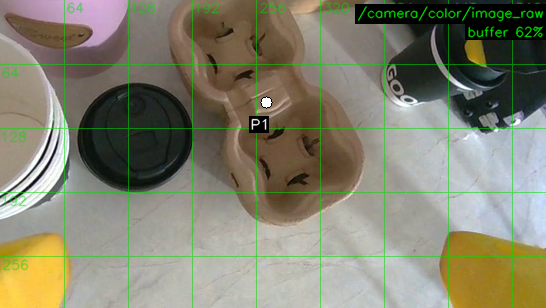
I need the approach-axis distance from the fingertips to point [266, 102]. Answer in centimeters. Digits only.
21.7
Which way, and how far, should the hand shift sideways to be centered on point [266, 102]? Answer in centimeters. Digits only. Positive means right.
1.3
